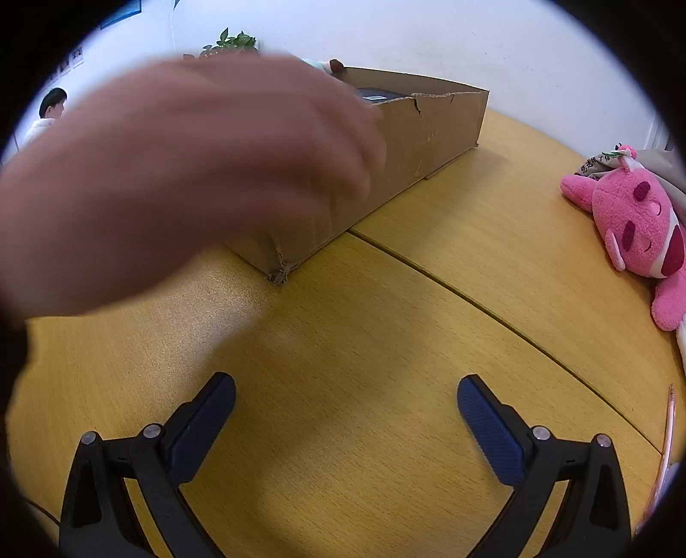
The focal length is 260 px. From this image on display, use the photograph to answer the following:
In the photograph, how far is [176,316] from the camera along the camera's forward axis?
139mm

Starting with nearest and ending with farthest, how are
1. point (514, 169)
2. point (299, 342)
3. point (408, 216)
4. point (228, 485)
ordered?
point (228, 485) → point (299, 342) → point (408, 216) → point (514, 169)

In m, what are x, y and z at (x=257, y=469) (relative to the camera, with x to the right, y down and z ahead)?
(-0.038, 0.075, 0.093)

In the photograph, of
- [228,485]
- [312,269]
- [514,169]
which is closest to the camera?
[228,485]

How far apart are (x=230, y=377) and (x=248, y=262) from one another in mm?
82

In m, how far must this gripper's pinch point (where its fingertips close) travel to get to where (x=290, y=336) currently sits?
0.033

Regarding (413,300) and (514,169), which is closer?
(413,300)

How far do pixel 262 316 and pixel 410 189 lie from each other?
0.165 m

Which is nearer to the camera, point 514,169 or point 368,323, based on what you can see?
point 368,323

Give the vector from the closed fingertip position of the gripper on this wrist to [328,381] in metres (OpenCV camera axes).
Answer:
(-0.008, 0.003, -0.011)

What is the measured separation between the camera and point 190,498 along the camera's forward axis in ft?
0.260

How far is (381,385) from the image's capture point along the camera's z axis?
11.7 centimetres

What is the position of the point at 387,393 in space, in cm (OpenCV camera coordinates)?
(2.0, 4.5, 11.4)

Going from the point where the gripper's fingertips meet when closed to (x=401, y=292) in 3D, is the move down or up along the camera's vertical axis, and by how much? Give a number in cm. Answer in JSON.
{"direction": "up", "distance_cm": 3.8}

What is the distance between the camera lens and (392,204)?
0.653 feet

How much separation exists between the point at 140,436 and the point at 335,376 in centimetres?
8.8

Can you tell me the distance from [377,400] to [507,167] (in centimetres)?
32.9

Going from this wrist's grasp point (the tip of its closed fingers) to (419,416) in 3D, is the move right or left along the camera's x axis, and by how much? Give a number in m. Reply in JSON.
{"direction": "right", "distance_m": 0.033}

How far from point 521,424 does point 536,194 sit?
11.10 inches

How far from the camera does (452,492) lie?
8.4 centimetres

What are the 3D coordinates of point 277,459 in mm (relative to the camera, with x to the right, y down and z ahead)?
(-29, 71, 96)

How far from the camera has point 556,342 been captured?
4.89 inches

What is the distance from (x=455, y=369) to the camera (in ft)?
0.394

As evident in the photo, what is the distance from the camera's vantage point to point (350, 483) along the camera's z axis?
0.090 metres

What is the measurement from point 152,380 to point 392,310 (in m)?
0.142

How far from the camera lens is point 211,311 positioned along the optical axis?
0.141 metres

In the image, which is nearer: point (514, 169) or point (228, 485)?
point (228, 485)
